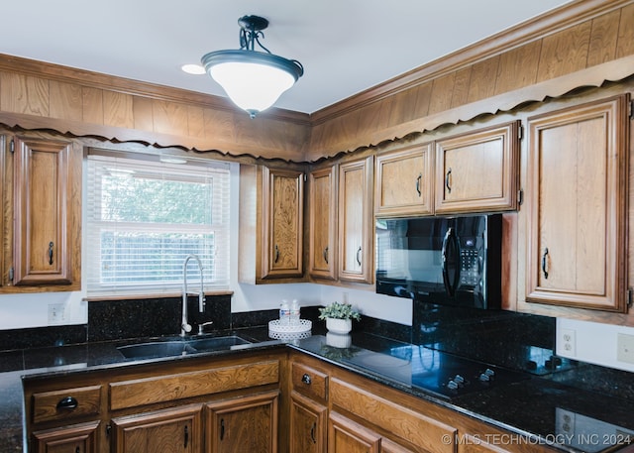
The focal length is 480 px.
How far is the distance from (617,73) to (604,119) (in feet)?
0.52

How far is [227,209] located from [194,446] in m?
1.56

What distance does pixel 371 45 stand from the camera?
2242mm

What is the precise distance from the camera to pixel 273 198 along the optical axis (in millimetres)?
3266

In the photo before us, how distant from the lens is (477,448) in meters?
1.79

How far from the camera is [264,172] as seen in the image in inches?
128

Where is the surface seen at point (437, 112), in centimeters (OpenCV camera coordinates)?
(62, -58, 245)

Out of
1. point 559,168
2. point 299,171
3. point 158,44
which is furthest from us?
point 299,171

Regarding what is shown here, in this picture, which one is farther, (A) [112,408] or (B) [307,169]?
(B) [307,169]

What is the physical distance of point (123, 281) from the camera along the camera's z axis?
3.07 metres

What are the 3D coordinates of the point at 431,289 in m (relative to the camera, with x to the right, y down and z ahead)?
(0.57, 0.32, 2.38)

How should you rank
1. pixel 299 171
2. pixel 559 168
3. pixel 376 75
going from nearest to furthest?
pixel 559 168, pixel 376 75, pixel 299 171

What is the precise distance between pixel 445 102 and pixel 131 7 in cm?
150

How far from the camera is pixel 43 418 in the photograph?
7.32 ft

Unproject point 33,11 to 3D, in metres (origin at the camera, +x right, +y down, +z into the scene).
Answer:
(-1.15, -0.87, 1.94)

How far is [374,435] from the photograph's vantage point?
7.47 feet

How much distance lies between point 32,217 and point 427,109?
7.07ft

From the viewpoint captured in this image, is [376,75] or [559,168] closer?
[559,168]

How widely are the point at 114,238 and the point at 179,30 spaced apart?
1.51 m

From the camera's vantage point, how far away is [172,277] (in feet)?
10.6

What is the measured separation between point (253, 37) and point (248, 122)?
46.3 inches

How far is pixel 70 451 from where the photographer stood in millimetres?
2291

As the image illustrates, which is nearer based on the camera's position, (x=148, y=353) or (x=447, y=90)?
(x=447, y=90)
